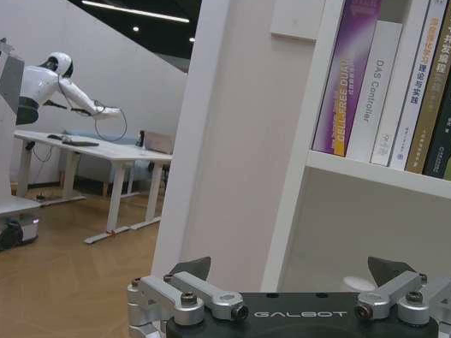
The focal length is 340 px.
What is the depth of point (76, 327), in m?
1.671
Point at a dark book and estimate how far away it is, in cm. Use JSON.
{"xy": [445, 134], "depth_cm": 39.3}
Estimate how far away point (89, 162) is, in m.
3.981
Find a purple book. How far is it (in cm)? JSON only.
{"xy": [363, 1], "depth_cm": 39.9}
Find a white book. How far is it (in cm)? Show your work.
Position in the image: (388, 31)
Edges: (361, 87), (386, 93)
Size in pixels = √((386 - 361)² + (93 - 87)²) = 26 px
Real size ≈ 3.0 cm
Distance from the camera = focal length · real size / size in pixels = 340 · 3.0 / 26 = 39.2 cm
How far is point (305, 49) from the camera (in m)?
0.599
